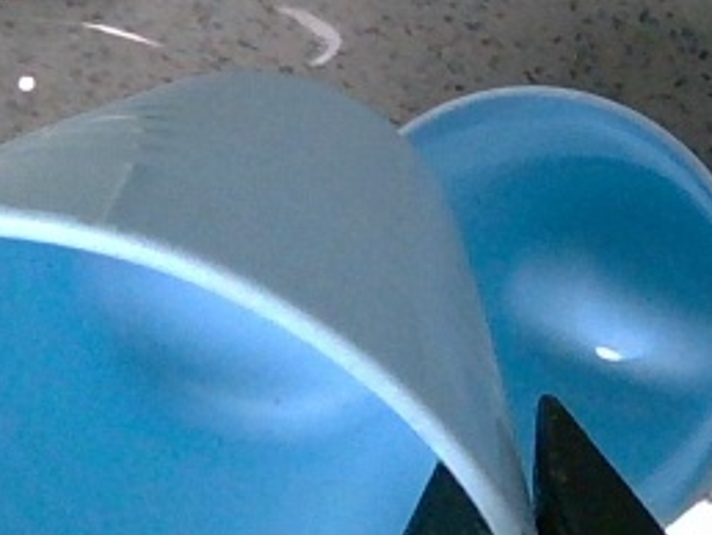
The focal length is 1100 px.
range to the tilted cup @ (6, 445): 14.3 centimetres
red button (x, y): Not found
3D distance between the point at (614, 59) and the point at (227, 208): 18.9 centimetres
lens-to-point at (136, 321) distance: 17.0 centimetres
